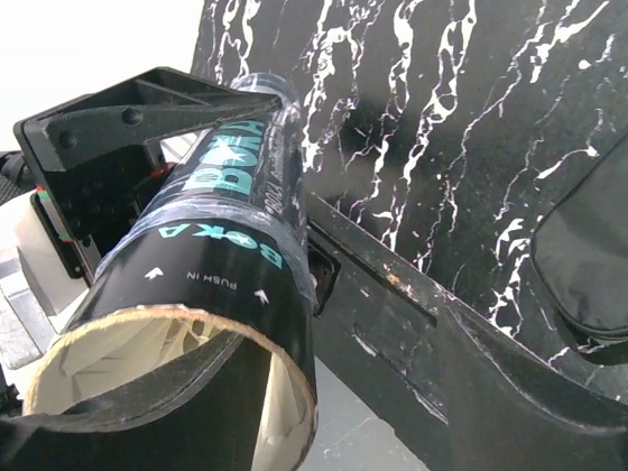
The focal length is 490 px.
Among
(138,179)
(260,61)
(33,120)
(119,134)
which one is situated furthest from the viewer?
(260,61)

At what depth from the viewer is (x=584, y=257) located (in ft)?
0.991

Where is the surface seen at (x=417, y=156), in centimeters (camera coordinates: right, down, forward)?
(8.9, -6.8, 41.2)

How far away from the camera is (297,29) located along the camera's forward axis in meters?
0.508

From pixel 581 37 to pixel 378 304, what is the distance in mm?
276

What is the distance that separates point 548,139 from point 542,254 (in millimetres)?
81

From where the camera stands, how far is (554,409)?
0.223 ft

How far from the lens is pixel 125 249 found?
134mm

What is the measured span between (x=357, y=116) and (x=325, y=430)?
33.2cm

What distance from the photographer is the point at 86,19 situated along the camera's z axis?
2.010 feet

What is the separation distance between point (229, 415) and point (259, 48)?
0.518m

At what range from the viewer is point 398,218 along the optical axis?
43.1 centimetres

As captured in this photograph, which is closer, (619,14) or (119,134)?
(119,134)

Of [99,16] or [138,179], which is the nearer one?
[138,179]

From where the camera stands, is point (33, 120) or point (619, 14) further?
point (619, 14)

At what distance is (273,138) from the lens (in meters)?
0.242

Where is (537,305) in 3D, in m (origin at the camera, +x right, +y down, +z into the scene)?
(0.166, 0.052, 0.343)

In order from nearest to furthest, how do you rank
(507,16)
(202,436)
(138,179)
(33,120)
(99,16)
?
1. (202,436)
2. (33,120)
3. (138,179)
4. (507,16)
5. (99,16)

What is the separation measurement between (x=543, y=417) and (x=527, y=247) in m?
0.310

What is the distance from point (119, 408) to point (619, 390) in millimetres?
340

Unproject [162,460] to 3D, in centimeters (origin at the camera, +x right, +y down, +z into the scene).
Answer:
(-2.1, 3.1, 6.8)

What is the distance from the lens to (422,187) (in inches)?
16.16

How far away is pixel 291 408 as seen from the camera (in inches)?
4.72
